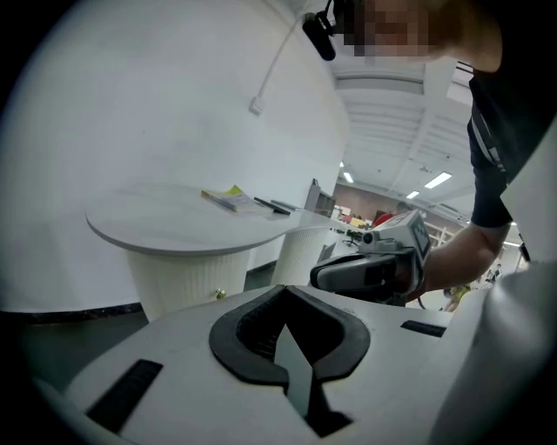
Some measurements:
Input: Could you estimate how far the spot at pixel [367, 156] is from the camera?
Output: ~319 cm
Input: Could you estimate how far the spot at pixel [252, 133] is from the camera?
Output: ~74 cm
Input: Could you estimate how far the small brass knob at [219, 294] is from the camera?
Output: ~27 cm
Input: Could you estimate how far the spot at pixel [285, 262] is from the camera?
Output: ~88 cm
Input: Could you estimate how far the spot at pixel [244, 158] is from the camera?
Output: ~76 cm
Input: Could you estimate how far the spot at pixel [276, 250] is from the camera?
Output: ~153 cm
